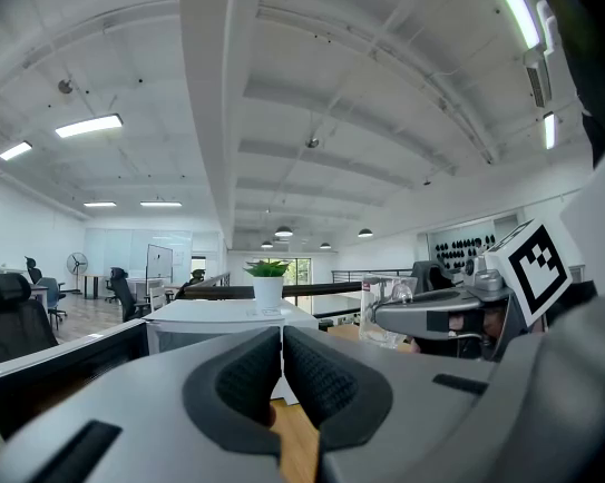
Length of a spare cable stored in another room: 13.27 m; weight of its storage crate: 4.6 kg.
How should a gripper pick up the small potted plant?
Grip it gently around the sides of the pot and keep it upright, without squeezing the leaves.
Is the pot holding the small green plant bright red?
No, the pot is white.
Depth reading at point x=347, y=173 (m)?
4.69 meters
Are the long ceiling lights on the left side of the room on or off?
They are switched on.
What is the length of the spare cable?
The spare cable is 13.27 m long.
